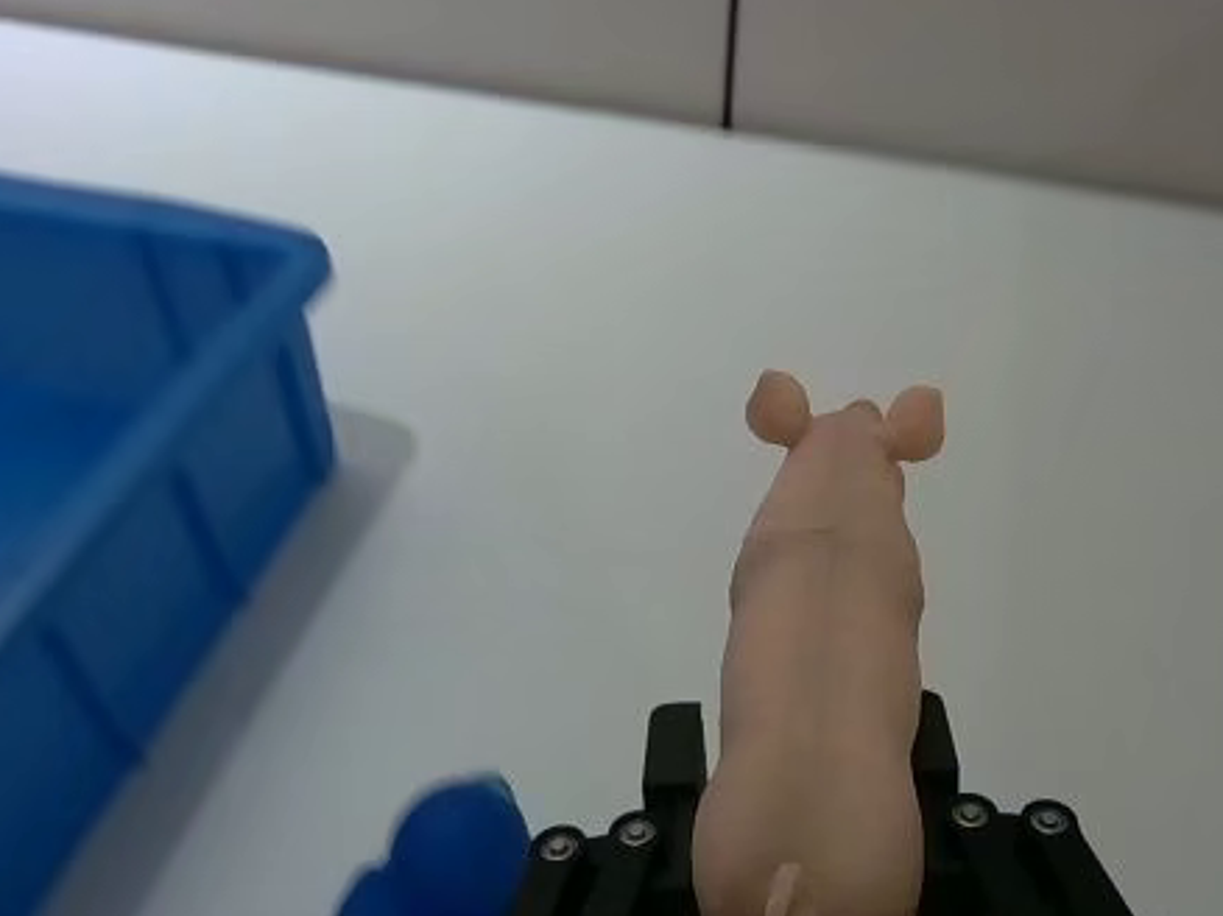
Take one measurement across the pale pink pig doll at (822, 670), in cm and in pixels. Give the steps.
Real span ~ 2.8 cm
Endpoints: (724, 660), (918, 681)
Span in pixels = sqrt((918 - 724)**2 + (681 - 660)**2) = 195 px
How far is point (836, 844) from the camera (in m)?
0.136
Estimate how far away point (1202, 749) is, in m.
0.277
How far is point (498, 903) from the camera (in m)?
0.197
